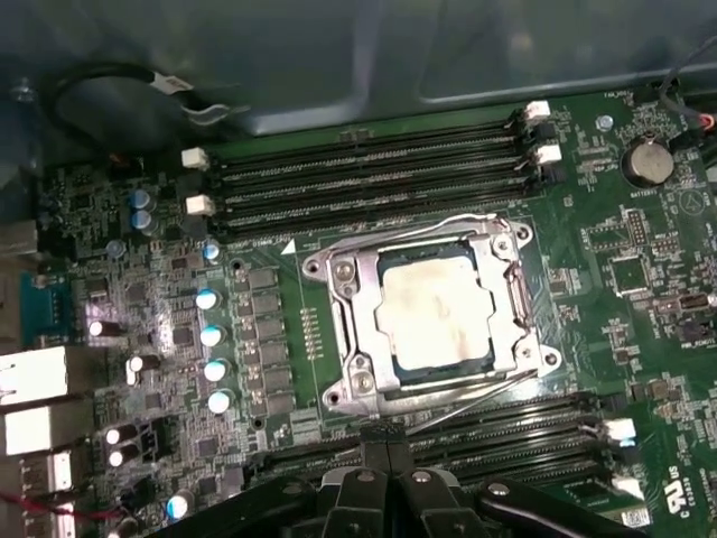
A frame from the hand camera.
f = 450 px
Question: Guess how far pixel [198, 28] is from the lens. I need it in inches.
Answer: ~5.4 in

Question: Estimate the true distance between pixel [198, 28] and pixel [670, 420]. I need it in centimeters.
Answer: ~23.6 cm

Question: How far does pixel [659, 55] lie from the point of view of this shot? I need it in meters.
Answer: ~0.192 m

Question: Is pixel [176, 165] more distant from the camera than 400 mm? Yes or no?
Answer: no

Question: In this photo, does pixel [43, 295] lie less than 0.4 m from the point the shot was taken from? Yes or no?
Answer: yes

